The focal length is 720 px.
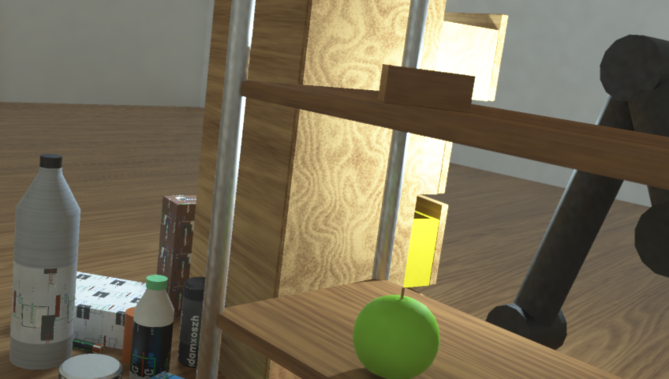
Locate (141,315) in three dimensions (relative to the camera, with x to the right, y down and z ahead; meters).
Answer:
(-0.275, 0.179, 1.020)

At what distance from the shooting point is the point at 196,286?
3.581ft

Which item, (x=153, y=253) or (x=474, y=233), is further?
(x=474, y=233)

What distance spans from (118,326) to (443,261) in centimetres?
99.2

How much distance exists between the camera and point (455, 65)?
3.497 ft

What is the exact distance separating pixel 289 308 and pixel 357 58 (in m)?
0.367

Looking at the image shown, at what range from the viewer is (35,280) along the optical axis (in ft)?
3.351

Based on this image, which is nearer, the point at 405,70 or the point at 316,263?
the point at 405,70

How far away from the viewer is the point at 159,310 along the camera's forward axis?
1023mm

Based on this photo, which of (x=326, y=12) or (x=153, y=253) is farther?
(x=153, y=253)

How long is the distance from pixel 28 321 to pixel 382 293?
543 millimetres

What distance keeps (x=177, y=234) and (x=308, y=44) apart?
506 mm

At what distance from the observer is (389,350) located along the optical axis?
577 millimetres

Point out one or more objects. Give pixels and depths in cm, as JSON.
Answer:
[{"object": "bottle", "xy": [44, 270], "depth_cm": 102.1}, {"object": "battery", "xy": [87, 346], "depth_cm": 112.1}, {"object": "block", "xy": [426, 88], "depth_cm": 60.3}]

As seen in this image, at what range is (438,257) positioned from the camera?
1.133 m

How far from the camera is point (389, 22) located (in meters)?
0.958

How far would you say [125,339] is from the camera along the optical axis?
3.607 feet

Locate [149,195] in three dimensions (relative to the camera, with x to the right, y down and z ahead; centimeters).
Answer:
(-57.6, 1.8, 222.8)
